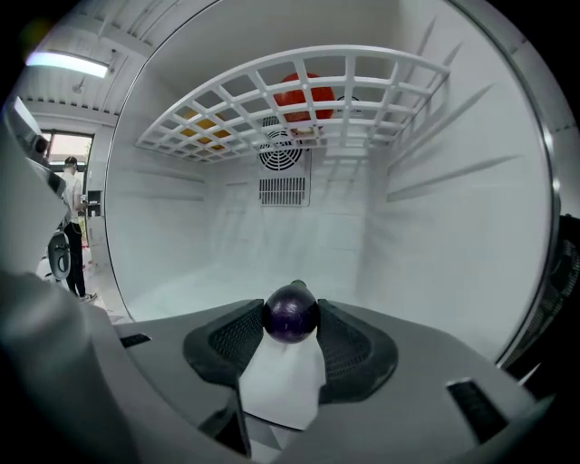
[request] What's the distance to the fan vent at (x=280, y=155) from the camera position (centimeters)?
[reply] Its depth is about 22.0 centimeters.
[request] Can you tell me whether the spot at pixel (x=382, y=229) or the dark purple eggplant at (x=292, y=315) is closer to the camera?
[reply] That would be the dark purple eggplant at (x=292, y=315).
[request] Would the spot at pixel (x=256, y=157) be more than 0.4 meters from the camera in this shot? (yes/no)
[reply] No.
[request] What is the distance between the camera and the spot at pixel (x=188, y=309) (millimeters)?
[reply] Close to 169 millimeters.
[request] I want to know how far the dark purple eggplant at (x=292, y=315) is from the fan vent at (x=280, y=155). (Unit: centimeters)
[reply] They're about 23.4 centimeters apart.
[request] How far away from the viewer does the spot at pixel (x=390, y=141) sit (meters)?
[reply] That's 0.146 meters.
